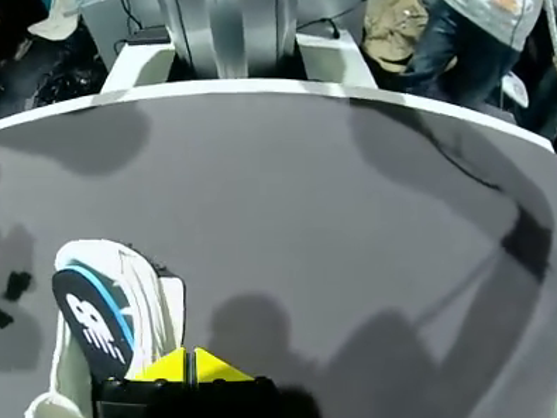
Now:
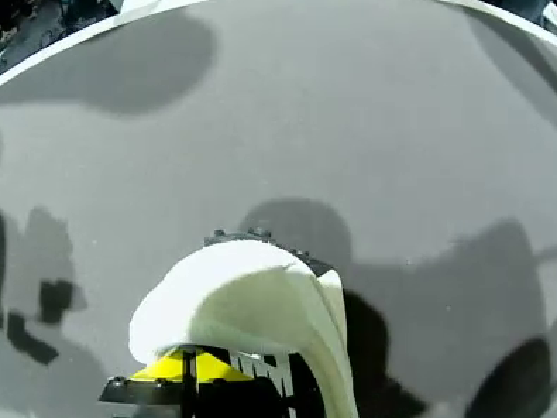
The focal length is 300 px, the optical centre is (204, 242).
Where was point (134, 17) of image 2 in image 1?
[109, 100]
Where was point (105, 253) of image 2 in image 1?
[55, 258]
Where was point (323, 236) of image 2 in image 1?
[178, 259]
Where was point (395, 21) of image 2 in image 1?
[277, 118]
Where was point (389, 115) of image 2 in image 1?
[241, 187]
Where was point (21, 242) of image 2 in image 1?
[2, 246]
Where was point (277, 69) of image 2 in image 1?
[177, 156]
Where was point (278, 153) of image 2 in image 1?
[162, 209]
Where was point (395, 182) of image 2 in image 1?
[232, 230]
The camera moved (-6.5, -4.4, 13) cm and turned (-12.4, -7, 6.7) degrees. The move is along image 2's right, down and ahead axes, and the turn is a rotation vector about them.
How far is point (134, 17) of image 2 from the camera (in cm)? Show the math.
Match in image 1: (109, 100)
Lens distortion: too large to triangulate
Estimated depth ≈ 27.0 cm
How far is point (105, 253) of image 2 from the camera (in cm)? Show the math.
Match in image 1: (55, 258)
Lens distortion: too large to triangulate
Estimated depth ≈ 22.0 cm
